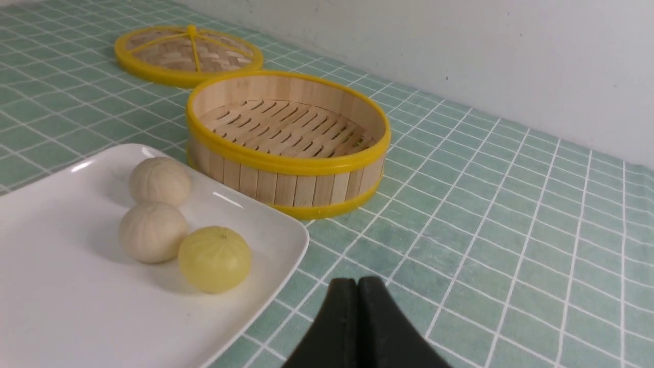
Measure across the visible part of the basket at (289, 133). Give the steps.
True size ~ 20.8 cm
Opposite edges: (187, 115), (383, 168)
Apparent size = sqrt((383 - 187)**2 + (168 - 115)**2) = 203 px
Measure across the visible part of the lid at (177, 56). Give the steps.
True size ~ 22.5 cm
Opposite edges: (117, 59), (261, 53)
Apparent size = sqrt((261 - 117)**2 + (59 - 53)**2) = 144 px
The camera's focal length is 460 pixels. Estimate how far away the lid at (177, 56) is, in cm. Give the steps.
Distance = focal length * true size / apparent size = 460 * 22.5 / 144 = 71.9 cm
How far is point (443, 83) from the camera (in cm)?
80.0
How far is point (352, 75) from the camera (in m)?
0.841
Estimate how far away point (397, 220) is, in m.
0.489
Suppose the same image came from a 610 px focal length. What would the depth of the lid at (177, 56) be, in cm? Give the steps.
Distance = focal length * true size / apparent size = 610 * 22.5 / 144 = 95.3 cm
